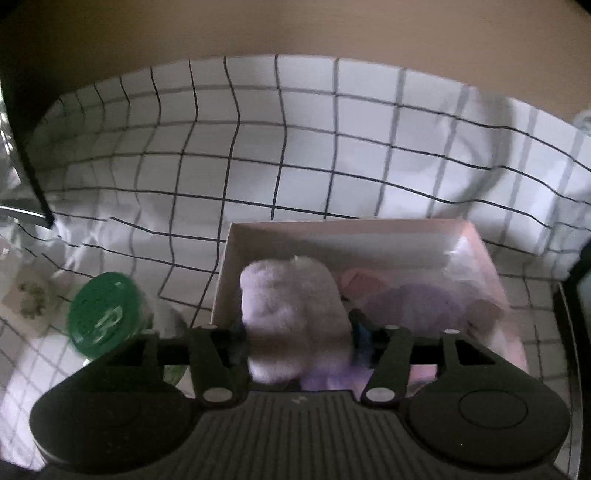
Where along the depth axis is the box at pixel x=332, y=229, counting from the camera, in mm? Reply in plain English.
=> The range from the camera to the box at pixel x=332, y=229 is 200 millimeters.
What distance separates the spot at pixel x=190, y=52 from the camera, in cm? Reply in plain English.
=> The spot at pixel x=190, y=52 appears at a camera distance of 18.5 centimeters.
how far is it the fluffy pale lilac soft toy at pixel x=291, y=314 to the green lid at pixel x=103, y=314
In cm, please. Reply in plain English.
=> The vector from the fluffy pale lilac soft toy at pixel x=291, y=314 to the green lid at pixel x=103, y=314 has a length of 11.7 centimeters.
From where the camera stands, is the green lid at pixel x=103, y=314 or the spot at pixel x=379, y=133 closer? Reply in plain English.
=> For the green lid at pixel x=103, y=314 versus the spot at pixel x=379, y=133, closer to the camera is the green lid at pixel x=103, y=314.
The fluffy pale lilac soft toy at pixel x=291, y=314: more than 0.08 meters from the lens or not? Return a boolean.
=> true
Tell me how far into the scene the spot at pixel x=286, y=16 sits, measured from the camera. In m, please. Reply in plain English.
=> Relative to the camera, the spot at pixel x=286, y=16 sits at a depth of 0.151 meters.
